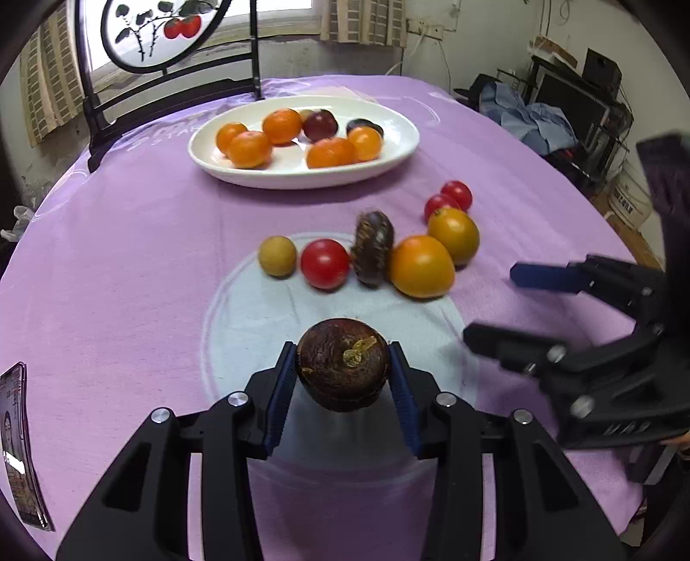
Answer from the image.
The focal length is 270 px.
The small yellow fruit @ x=276, y=250 or the dark brown fruit @ x=343, y=365: which is wider in real life? -> The dark brown fruit.
Looking at the white plate @ x=286, y=172, would the dark brown fruit @ x=343, y=365 have to come closer to the camera or go farther from it to end up there? -> Farther.
Relative to the photo, should the white plate @ x=286, y=172 be pushed down or up so it arrives at the dark brown fruit @ x=343, y=365? -> Down.
Which direction in the image, down or up, should the small yellow fruit @ x=276, y=250 be moved toward the dark brown fruit @ x=343, y=365? -> Down.
Hey, can you tell me whether the small yellow fruit @ x=276, y=250 is closer to the camera or farther from it than the dark brown fruit @ x=343, y=365? -> Farther.
